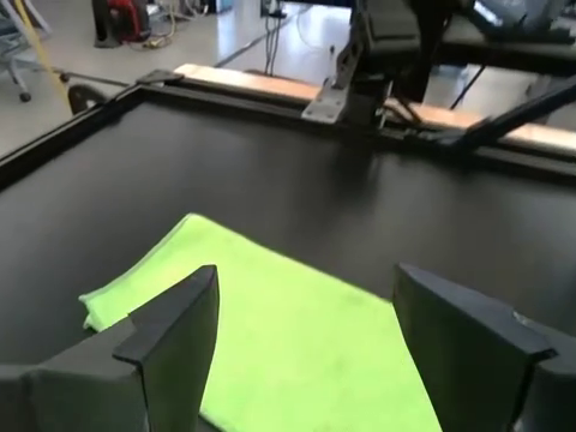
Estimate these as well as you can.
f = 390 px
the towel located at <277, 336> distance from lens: 0.296 m
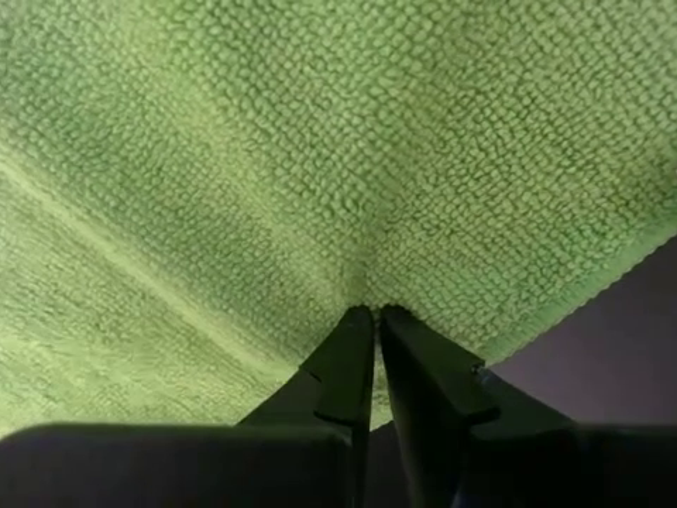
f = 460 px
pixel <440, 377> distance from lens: 0.071 m
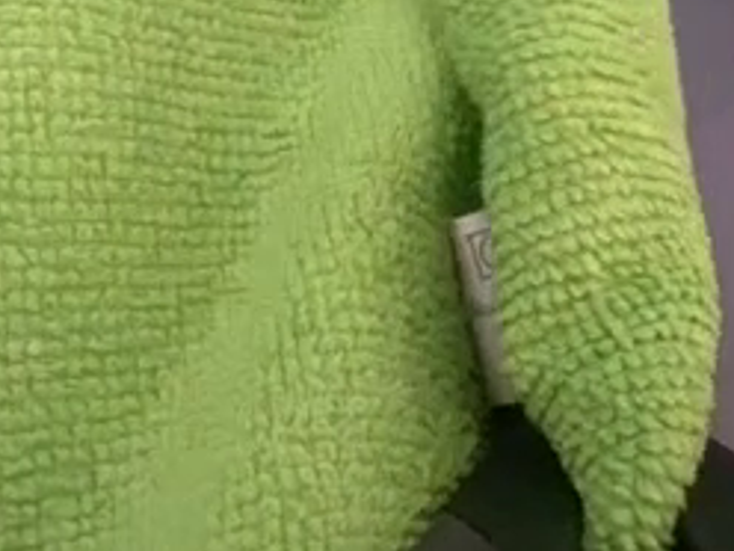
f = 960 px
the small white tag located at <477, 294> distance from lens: 0.097 m
